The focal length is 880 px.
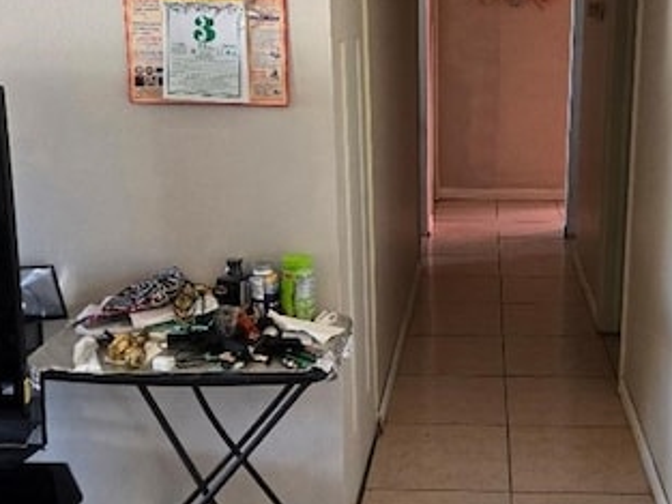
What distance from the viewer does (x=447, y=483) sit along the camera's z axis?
8.97ft

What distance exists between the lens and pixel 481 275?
4.87 metres

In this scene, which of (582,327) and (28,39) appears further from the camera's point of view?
(582,327)

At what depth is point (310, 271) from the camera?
2159 mm

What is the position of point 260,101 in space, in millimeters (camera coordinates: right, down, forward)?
(-172, -357, 2137)

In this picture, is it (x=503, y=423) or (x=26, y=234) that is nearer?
(x=26, y=234)

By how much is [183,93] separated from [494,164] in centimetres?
480

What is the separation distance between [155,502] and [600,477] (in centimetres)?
133

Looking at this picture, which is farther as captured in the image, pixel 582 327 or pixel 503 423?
pixel 582 327

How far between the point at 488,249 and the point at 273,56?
3.48 meters

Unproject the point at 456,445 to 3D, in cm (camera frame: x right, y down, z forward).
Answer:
(41, 65, 297)

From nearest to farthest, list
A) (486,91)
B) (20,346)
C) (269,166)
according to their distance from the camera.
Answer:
1. (20,346)
2. (269,166)
3. (486,91)

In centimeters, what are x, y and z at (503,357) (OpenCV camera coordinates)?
(72, 45, 371)

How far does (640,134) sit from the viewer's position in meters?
2.96

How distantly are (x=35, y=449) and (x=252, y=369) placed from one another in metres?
0.60

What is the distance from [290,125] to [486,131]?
468cm

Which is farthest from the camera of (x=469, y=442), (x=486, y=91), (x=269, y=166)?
(x=486, y=91)

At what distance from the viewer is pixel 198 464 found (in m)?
2.40

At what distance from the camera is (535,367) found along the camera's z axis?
3.58 metres

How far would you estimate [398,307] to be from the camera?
12.5ft

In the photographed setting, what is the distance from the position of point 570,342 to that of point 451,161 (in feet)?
10.2

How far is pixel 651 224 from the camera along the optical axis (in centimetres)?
270

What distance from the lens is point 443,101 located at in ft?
21.7
